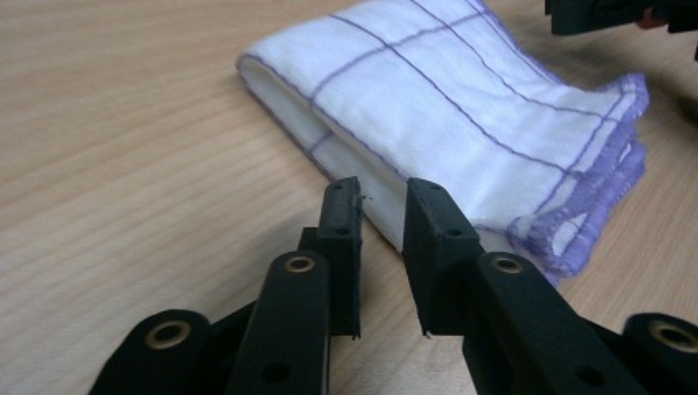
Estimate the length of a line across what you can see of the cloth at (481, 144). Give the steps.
Real size ≈ 14.4 cm
Endpoints: (260, 43), (613, 205)
Apparent size = √((613 − 260)² + (205 − 43)²) = 388 px
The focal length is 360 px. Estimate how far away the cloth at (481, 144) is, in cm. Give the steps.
Depth = focal length × real size ÷ apparent size = 360 × 14.4 ÷ 388 = 13.4 cm
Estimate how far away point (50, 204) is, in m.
0.108
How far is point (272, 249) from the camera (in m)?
0.116
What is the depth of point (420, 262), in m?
0.084
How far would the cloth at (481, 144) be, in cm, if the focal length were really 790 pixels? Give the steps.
Depth = focal length × real size ÷ apparent size = 790 × 14.4 ÷ 388 = 29.3 cm
